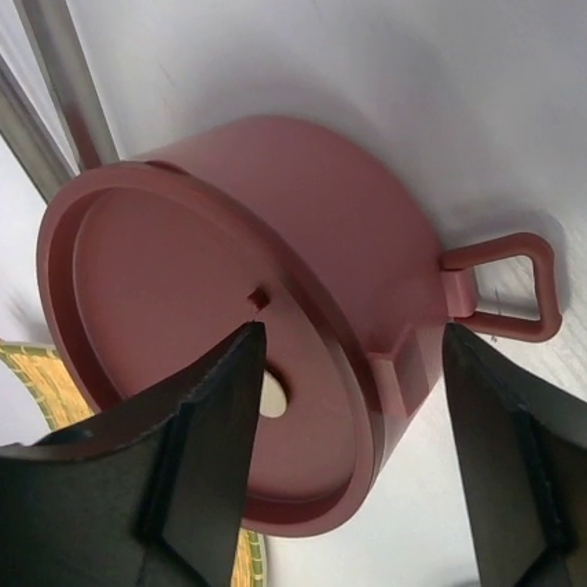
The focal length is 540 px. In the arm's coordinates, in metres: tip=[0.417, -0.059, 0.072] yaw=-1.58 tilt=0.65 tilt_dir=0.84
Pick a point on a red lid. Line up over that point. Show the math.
Red lid: pixel (156, 263)
Going straight down, the gripper lands at: (352, 333)
Error right in the image: about -0.075 m
Error up in the image: about 0.004 m
Image right, in the arm's axes = (cos(yaw), sin(yaw)) = (cos(-1.58), sin(-1.58)) = (-0.009, -1.000)
Image up, in the arm's axes = (-sin(yaw), cos(yaw)) = (1.000, -0.009)
Move = error right * image right + error up * image up = -0.075 * (-0.009, -1.000) + 0.004 * (1.000, -0.009) = (0.005, 0.075) m
Goal = tip + move = (0.417, -0.059) + (0.005, 0.075) = (0.422, 0.016) m
Length of the move = sqrt(0.005^2 + 0.075^2) = 0.075 m
Lined up to begin with (within 0.02 m)? 0.075 >= 0.02, so no
